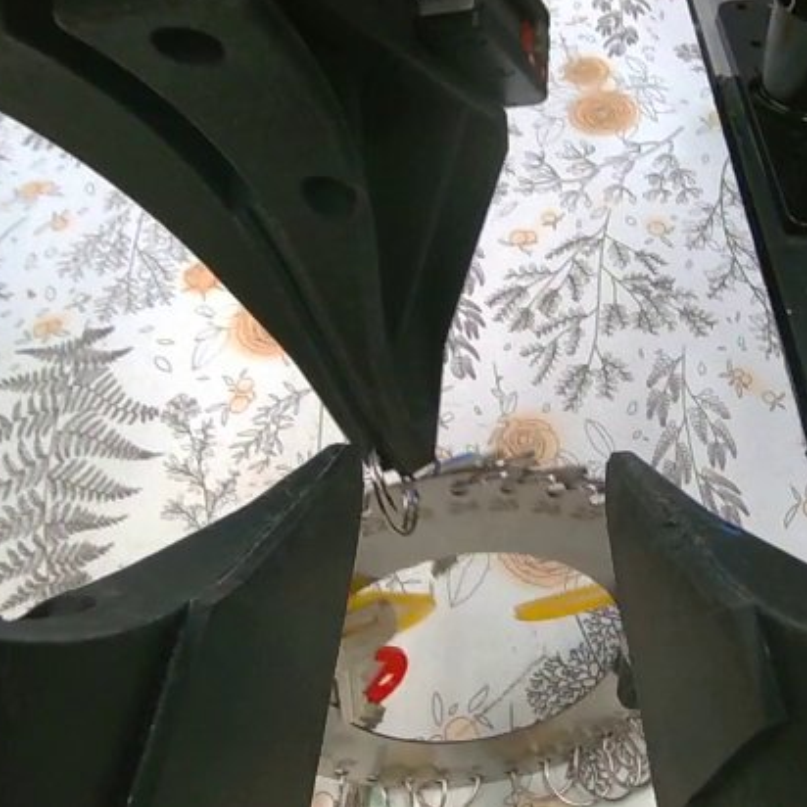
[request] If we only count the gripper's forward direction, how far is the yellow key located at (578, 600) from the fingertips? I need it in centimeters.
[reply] 3.5 cm
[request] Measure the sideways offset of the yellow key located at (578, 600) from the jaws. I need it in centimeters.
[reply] right by 3.5 cm
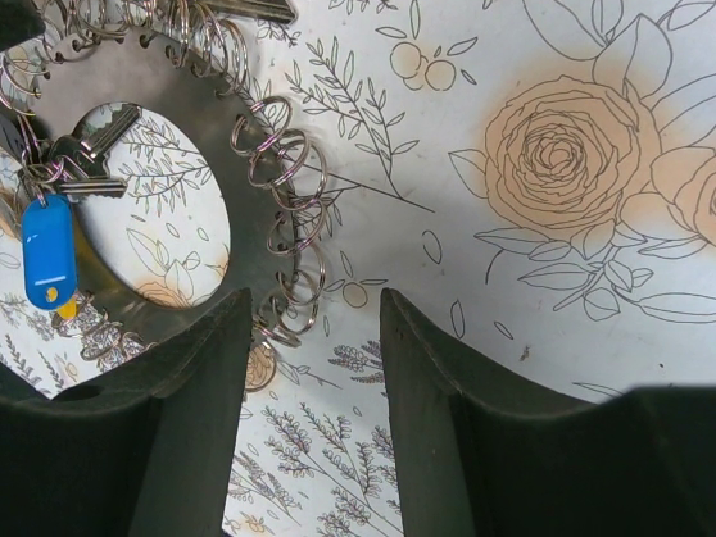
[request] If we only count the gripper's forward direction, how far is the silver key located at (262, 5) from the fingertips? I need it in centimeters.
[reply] 6.8 cm
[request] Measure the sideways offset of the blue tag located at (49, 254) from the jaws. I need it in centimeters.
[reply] left by 11.1 cm
